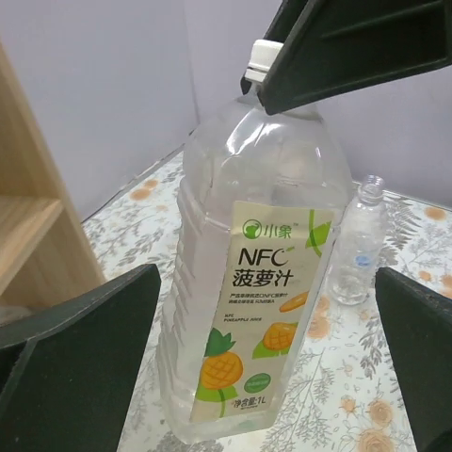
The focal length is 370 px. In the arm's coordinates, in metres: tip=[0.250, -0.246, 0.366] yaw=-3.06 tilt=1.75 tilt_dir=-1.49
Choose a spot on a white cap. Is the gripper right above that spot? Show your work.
White cap: at (265, 51)
Where the gripper would land: (264, 402)
Gap right in the picture ≈ -0.002 m
Gap up in the picture ≈ 0.081 m
Picture right, in the arm's axes = (cos(yaw), sin(yaw)) = (cos(-3.06), sin(-3.06)) = (-0.997, -0.082)
Picture up, in the arm's axes = (-sin(yaw), cos(yaw)) = (0.082, -0.997)
Move = gap right × picture right + gap up × picture up = -0.002 × (-0.997, -0.082) + 0.081 × (0.082, -0.997) = (0.009, -0.081) m
New position = tip + move = (0.250, -0.246) + (0.009, -0.081) = (0.259, -0.327) m
Distance to move = √(0.009² + (-0.081)²) = 0.081 m
Lined up (within 0.02 m)? 0.081 ≥ 0.02, so no
